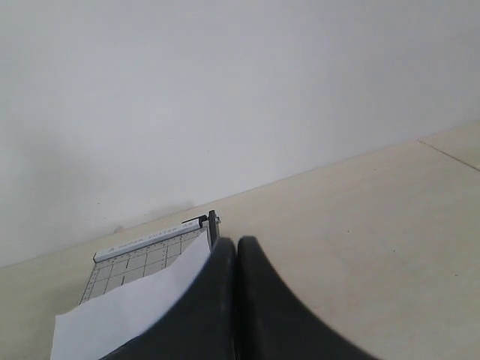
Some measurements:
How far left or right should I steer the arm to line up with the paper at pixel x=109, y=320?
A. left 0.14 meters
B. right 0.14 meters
A
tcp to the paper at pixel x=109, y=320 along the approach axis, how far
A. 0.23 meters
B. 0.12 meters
A
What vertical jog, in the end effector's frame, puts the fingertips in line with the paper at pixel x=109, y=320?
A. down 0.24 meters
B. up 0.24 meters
A
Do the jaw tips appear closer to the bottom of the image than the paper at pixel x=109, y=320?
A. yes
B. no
B
